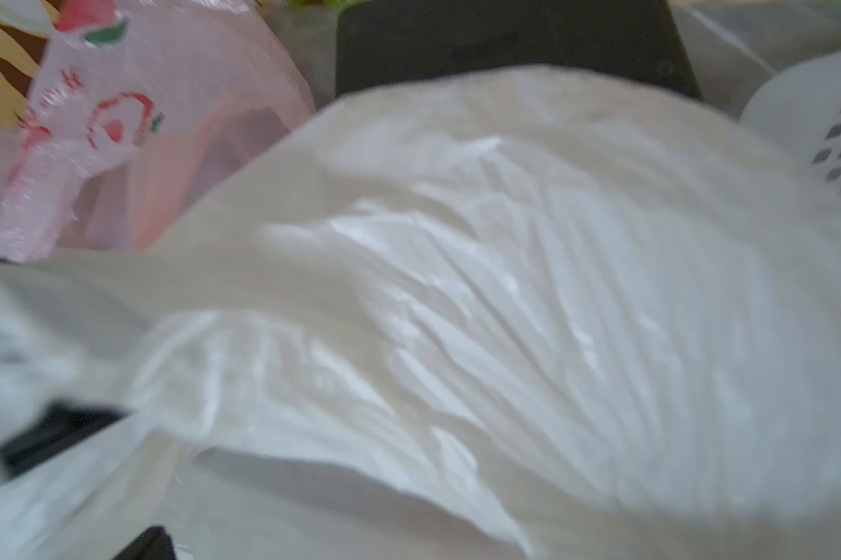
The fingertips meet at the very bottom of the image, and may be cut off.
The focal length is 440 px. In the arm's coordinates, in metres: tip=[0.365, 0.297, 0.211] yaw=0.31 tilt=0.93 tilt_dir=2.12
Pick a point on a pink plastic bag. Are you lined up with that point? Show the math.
Pink plastic bag: pixel (168, 86)
Spot straight below the gripper: (458, 536)
Offset right in the image: about -0.159 m
Offset up in the image: about 0.246 m
Image right, in the arm's axes = (cos(yaw), sin(yaw)) = (cos(0.31), sin(0.31)) = (0.952, 0.305)
Image up, in the arm's axes = (-sin(yaw), cos(yaw)) = (-0.305, 0.952)
Move = offset right * image right + offset up * image up = -0.159 * (0.952, 0.305) + 0.246 * (-0.305, 0.952) = (-0.226, 0.186) m
Goal = tip + move = (0.365, 0.297) + (-0.226, 0.186) = (0.139, 0.483) m
Distance to move = sqrt((-0.226)^2 + 0.186^2) = 0.293 m
Lined up (within 0.02 m)? 0.293 >= 0.02, so no
